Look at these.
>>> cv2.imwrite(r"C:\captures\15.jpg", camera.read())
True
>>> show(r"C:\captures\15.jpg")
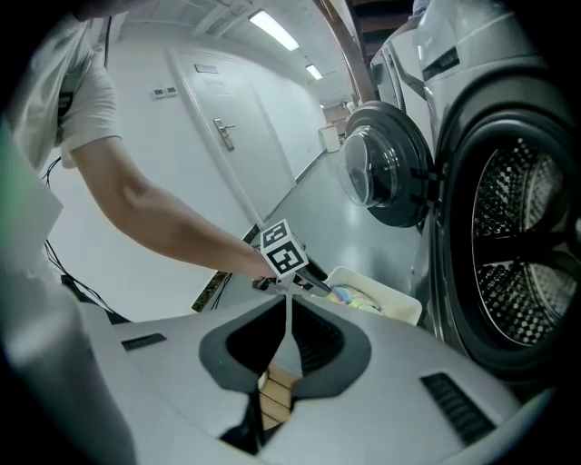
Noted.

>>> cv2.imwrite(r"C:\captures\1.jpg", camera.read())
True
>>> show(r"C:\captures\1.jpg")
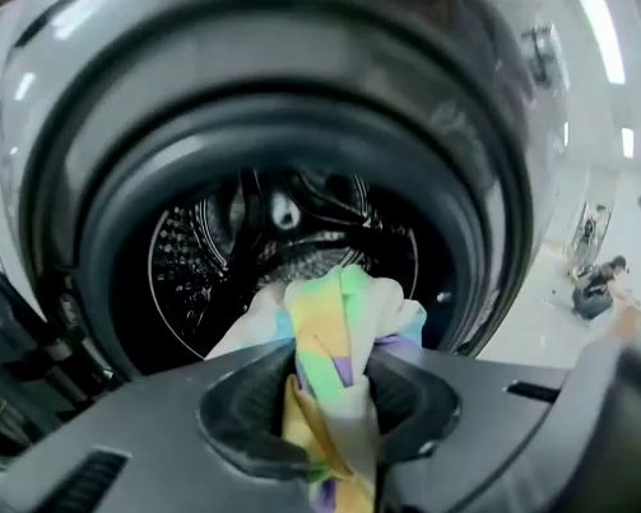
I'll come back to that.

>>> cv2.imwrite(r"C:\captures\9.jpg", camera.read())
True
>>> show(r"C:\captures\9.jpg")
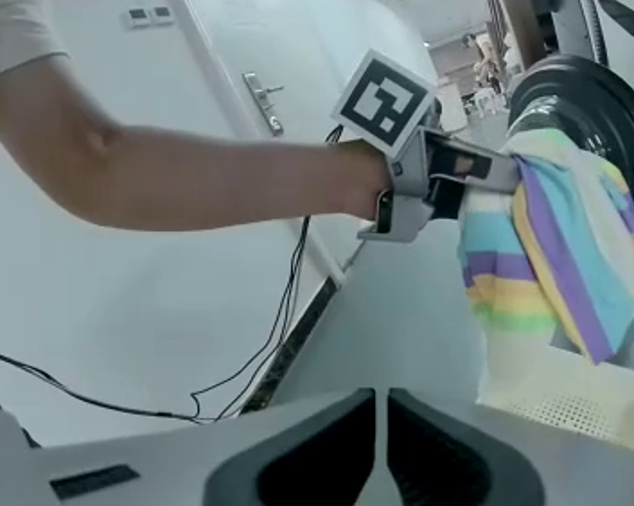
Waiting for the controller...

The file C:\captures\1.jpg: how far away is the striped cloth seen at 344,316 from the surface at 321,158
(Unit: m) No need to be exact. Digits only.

0.08

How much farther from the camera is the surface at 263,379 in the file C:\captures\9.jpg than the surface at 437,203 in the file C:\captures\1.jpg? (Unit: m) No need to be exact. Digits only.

0.92

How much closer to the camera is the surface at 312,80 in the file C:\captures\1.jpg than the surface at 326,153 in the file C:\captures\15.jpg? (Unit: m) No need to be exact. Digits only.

3.57

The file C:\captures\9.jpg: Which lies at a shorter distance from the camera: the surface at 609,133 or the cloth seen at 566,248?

cloth seen at 566,248

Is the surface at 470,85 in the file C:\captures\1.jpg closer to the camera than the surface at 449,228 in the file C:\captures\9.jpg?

yes

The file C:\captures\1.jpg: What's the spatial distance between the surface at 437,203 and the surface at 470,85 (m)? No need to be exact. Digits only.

0.07

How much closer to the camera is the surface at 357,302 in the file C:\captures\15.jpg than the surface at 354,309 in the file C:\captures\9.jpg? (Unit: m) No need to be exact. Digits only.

0.77

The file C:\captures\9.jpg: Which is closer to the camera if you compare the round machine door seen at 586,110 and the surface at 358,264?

round machine door seen at 586,110

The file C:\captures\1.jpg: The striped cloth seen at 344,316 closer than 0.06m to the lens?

no

